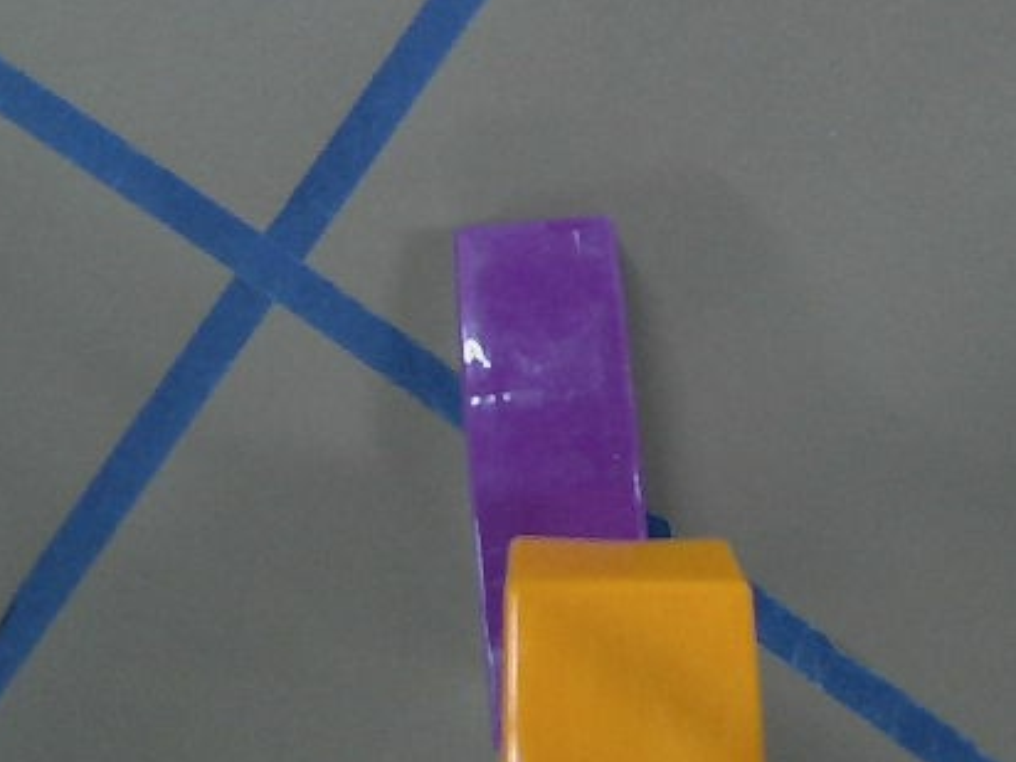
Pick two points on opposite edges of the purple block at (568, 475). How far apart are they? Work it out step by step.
True size ~ 3.1 cm
Edges: (468, 486), (642, 468)
Size in pixels = sqrt((642 - 468)**2 + (486 - 468)**2) = 175 px
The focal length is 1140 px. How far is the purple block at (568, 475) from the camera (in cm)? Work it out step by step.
Distance = focal length * true size / size in pixels = 1140 * 3.1 / 175 = 20.2 cm
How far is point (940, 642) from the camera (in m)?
0.238
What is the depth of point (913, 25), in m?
0.233
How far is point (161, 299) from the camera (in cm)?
23.6
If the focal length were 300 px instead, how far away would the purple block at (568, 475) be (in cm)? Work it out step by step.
Distance = focal length * true size / size in pixels = 300 * 3.1 / 175 = 5.3 cm
